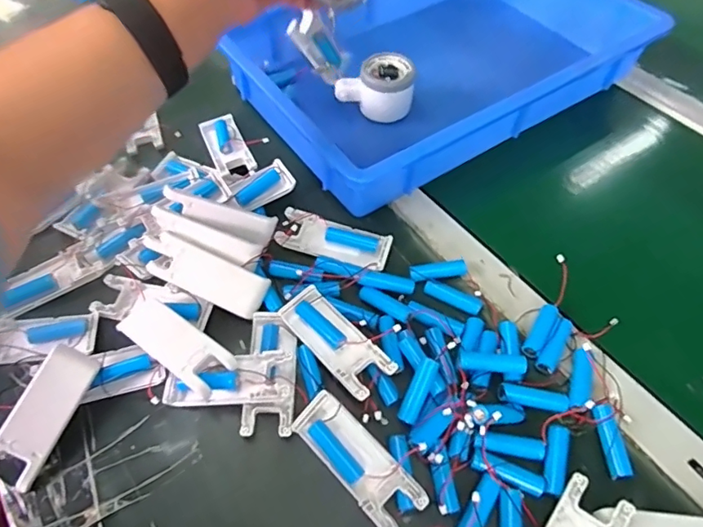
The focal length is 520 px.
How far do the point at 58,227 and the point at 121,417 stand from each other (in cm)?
21.4

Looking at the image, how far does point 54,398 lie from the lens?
375 millimetres

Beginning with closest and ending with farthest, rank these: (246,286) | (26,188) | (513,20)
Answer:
(26,188)
(246,286)
(513,20)

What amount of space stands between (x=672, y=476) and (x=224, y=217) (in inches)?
15.78

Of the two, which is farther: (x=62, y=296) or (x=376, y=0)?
(x=376, y=0)

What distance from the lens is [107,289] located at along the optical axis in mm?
454

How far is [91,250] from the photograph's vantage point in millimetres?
467

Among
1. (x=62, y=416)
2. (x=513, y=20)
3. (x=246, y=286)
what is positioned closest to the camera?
(x=62, y=416)

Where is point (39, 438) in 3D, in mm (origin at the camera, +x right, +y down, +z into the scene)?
(-231, 130, 364)

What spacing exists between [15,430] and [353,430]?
24.8 centimetres

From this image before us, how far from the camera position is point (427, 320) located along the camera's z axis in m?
0.437

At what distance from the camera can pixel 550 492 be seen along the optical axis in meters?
0.371

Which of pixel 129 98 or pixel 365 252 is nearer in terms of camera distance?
pixel 129 98

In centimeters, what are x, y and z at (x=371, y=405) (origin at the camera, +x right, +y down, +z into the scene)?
(1.4, 10.6, 38.7)

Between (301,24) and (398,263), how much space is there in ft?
0.836

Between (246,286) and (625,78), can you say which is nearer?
(246,286)

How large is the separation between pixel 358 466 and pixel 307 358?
95mm

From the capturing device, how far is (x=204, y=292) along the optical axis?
0.443 m

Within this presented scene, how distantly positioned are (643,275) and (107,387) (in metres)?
0.549

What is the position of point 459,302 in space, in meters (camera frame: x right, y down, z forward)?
(0.093, 0.034, 0.457)

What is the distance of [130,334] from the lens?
0.411m

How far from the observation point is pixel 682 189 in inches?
23.52

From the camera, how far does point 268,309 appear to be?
0.446 metres
